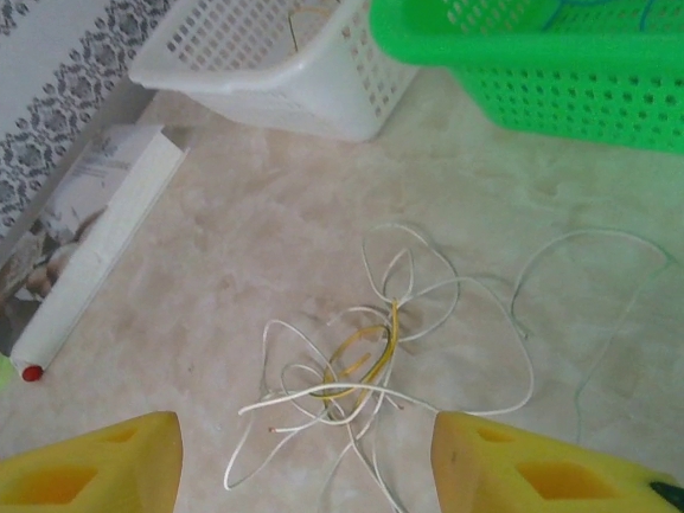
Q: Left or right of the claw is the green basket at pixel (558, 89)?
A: Pretty sure it's right.
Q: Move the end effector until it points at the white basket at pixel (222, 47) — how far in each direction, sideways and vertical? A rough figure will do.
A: The move is 3in left and 2in up.
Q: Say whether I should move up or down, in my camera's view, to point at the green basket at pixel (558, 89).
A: Up from the camera's view.
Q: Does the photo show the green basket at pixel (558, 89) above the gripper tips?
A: Yes.
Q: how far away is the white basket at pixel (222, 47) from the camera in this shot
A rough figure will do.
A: I'd say 18in.
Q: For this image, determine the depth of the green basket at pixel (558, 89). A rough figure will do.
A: The depth is 8in.
